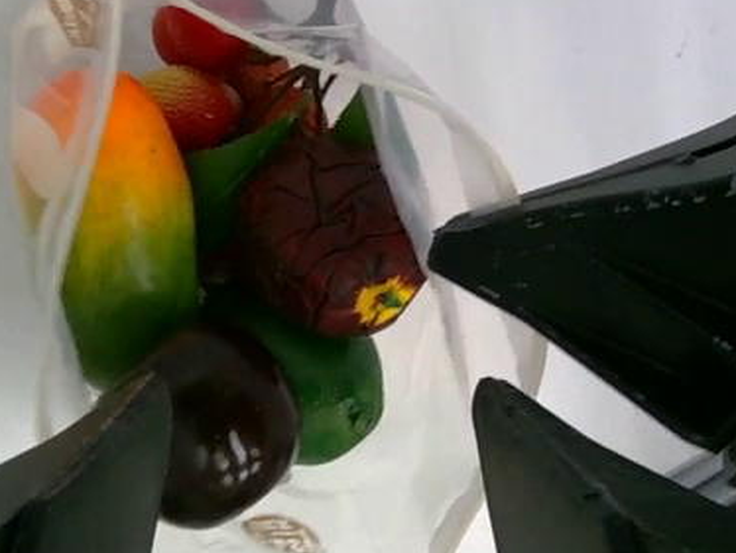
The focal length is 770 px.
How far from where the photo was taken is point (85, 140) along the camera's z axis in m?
0.236

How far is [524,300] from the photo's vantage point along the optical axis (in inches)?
7.54

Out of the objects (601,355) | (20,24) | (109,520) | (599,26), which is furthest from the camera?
(599,26)

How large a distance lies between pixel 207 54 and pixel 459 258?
15.4 cm

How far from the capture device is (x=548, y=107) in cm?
50.4

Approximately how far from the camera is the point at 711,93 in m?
0.587

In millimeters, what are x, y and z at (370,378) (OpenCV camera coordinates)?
(1, 37, 276)

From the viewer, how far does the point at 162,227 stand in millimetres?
253

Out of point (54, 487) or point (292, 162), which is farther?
point (292, 162)

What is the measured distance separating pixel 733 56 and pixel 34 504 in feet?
2.082

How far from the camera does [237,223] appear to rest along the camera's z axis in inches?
10.56

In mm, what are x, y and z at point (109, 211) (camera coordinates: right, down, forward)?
(-84, -21, 246)

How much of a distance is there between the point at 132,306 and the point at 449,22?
0.970ft

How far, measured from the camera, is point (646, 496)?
89 mm

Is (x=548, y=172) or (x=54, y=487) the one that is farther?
(x=548, y=172)

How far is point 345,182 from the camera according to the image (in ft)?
0.846

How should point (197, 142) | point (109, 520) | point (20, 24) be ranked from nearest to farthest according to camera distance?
point (109, 520)
point (197, 142)
point (20, 24)

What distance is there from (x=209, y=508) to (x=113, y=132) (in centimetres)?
12.4

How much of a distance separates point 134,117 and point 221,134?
43 millimetres

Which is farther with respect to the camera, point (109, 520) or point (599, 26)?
point (599, 26)

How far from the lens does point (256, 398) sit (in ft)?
0.764

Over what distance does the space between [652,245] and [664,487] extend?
0.292 feet

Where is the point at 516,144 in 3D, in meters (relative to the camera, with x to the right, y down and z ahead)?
(0.093, -0.083, 0.490)
